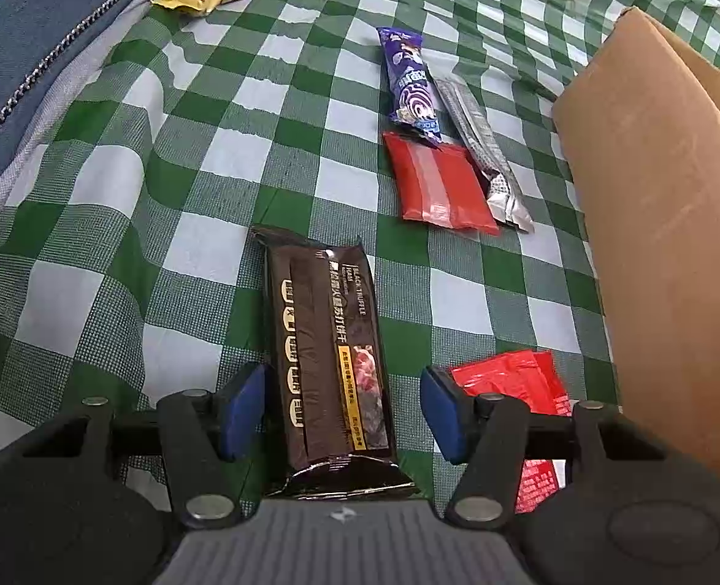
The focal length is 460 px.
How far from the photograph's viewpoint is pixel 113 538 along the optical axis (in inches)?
1.98

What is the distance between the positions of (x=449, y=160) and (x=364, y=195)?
0.208ft

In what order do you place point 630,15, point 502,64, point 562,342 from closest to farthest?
1. point 562,342
2. point 630,15
3. point 502,64

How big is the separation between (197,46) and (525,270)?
0.252 metres

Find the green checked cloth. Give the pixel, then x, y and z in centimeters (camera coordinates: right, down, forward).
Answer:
(248,113), at (-6.3, -10.1, 23.9)

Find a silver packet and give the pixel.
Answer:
(482,148)

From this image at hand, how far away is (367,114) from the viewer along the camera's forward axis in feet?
0.904

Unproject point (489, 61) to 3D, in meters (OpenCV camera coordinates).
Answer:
(0.119, -0.206, 0.362)

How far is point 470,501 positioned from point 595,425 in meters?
0.035

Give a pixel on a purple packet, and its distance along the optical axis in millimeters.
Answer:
[409, 84], 269 millimeters

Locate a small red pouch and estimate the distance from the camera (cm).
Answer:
(441, 183), 24.3 cm

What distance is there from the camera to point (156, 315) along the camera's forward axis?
0.544 feet

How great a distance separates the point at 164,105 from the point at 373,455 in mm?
202

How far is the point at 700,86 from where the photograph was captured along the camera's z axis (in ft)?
0.634

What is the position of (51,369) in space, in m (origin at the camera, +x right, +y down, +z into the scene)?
(-0.103, 0.027, 0.126)

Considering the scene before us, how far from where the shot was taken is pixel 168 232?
0.186 metres

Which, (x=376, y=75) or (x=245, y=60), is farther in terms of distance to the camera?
(x=376, y=75)

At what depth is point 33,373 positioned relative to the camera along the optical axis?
125 mm

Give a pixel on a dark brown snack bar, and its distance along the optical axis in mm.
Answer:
(324, 338), 168 mm

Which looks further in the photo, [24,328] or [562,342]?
[562,342]

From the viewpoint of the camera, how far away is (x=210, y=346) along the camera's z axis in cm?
16.9

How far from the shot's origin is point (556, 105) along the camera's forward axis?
0.356 m
